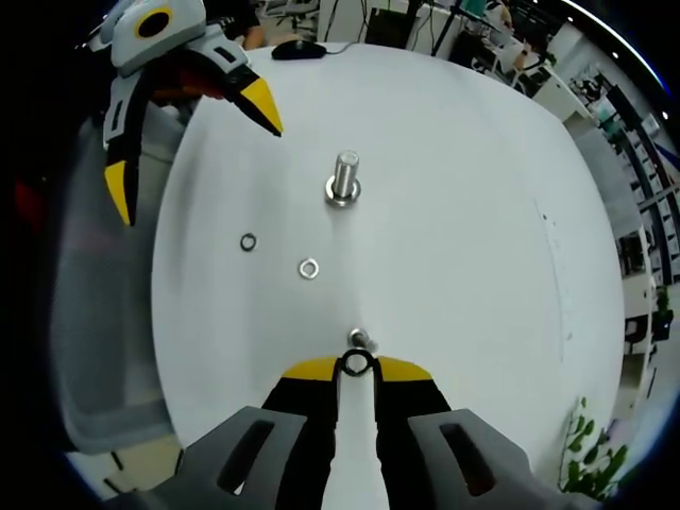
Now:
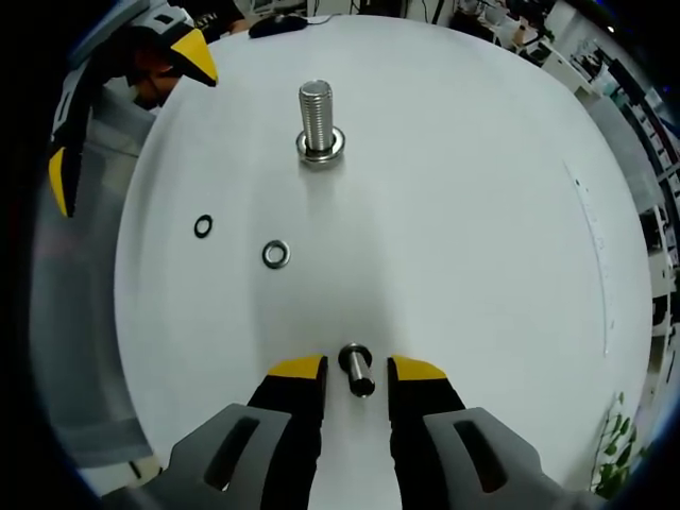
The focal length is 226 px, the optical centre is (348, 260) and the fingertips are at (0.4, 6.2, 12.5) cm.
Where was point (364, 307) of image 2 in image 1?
[372, 316]
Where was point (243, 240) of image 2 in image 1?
[281, 256]
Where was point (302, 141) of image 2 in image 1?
[328, 185]
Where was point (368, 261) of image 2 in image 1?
[373, 280]
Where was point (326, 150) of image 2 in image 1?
[348, 196]
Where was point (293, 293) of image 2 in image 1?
[321, 301]
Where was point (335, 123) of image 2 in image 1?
[356, 177]
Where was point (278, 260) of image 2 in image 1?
[310, 274]
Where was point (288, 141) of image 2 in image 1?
[315, 179]
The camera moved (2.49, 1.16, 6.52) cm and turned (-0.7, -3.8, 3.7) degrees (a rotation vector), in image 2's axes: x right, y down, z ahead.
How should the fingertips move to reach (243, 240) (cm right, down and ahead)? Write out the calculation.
Same point in image 1: (281, 256)
Lens distortion: too large to triangulate
Depth ≈ 14.6 cm
Right of the camera ≈ -7.3 cm
Down from the camera ≈ -1.4 cm
From the fingertips = (right, down, depth) − fingertips = (-7.3, -1.4, 14.6) − (0.4, 6.2, 12.5) = (-7.7, -7.6, 2.1) cm
Is that point where the fingertips would close? no
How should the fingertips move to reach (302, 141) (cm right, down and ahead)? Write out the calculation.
Same point in image 1: (328, 185)
Lens distortion: too large to triangulate
Depth ≈ 14.6 cm
Right of the camera ≈ -3.3 cm
Down from the camera ≈ -8.6 cm
From the fingertips = (right, down, depth) − fingertips = (-3.3, -8.6, 14.6) − (0.4, 6.2, 12.5) = (-3.7, -14.8, 2.1) cm
Is that point where the fingertips would close? no
